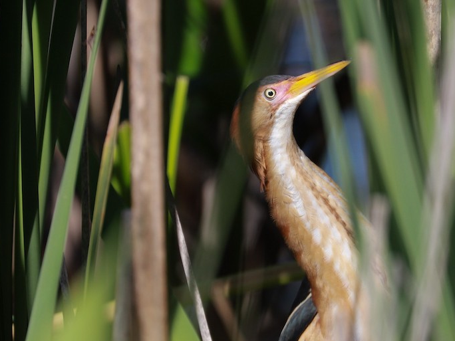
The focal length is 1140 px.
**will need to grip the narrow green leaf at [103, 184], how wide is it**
Maybe 10 mm.

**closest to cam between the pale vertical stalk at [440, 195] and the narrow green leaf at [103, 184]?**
It's the pale vertical stalk.

